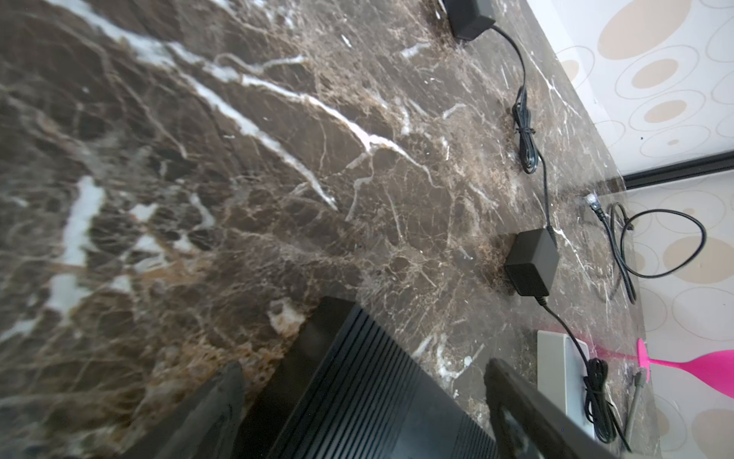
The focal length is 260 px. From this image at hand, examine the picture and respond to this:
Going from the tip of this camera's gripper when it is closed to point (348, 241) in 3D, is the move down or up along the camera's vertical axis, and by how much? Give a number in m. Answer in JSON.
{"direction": "up", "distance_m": 0.045}

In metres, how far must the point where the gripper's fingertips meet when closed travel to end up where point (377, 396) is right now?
0.020

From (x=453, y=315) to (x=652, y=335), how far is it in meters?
0.761

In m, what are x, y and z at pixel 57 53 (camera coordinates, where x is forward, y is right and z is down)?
(0.082, -0.097, -0.052)

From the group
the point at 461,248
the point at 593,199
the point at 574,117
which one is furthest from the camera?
the point at 574,117

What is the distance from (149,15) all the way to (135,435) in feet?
0.453

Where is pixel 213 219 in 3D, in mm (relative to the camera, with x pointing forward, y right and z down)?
(101, -59, -4)

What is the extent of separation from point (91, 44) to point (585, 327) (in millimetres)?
497

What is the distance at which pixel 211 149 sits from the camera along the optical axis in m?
0.104

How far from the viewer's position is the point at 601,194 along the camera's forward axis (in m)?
0.496

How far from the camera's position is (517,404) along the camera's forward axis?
0.074 metres

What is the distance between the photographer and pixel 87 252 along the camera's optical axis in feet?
0.261

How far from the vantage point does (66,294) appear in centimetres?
7.6

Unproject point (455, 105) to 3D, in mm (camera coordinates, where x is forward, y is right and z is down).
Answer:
(220, 79, -99)

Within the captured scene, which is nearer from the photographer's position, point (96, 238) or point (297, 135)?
point (96, 238)

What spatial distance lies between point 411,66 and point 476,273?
0.512 feet

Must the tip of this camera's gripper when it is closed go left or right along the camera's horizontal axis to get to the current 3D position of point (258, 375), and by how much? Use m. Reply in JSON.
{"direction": "left", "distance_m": 0.041}

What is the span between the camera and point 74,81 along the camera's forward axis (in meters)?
0.083

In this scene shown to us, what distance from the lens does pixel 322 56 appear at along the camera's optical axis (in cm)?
14.3

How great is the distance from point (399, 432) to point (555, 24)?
0.613 m

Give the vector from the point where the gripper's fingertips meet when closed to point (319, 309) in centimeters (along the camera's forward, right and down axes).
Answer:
(2.6, -2.0, -1.6)

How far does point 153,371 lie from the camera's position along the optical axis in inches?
3.34

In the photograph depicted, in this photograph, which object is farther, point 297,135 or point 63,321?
point 297,135

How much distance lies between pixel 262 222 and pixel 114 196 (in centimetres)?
4.8

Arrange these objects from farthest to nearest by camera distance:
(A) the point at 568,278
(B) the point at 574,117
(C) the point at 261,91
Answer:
(B) the point at 574,117 > (A) the point at 568,278 > (C) the point at 261,91

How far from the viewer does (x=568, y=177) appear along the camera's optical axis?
1.265 feet

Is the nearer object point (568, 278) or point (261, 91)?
point (261, 91)
